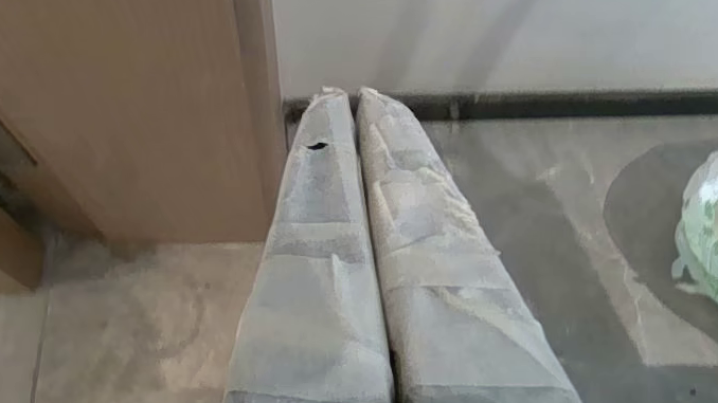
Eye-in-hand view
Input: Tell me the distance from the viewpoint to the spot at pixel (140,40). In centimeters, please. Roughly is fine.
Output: 40 centimeters
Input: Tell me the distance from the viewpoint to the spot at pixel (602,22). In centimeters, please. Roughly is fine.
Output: 69 centimeters
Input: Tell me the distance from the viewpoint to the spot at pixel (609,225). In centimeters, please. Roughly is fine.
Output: 80 centimeters
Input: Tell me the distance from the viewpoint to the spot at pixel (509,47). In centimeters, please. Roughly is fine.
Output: 72 centimeters
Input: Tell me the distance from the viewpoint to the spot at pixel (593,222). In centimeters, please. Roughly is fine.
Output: 80 centimeters
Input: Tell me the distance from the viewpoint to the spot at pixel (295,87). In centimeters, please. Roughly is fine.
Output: 76 centimeters
